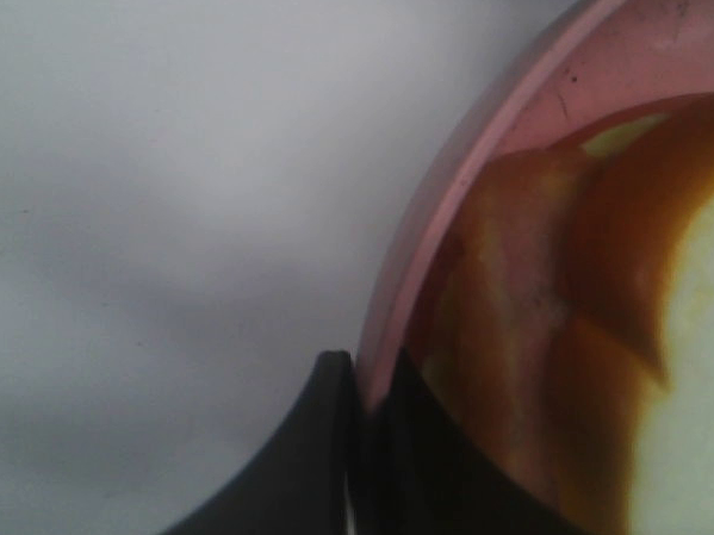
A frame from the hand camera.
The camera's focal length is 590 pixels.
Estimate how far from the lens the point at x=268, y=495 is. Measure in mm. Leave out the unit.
71
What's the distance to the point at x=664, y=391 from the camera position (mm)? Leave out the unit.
109
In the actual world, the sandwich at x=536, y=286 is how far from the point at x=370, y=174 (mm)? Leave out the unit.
102
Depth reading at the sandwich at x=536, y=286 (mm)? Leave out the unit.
121
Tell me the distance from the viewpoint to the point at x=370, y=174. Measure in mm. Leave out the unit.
211
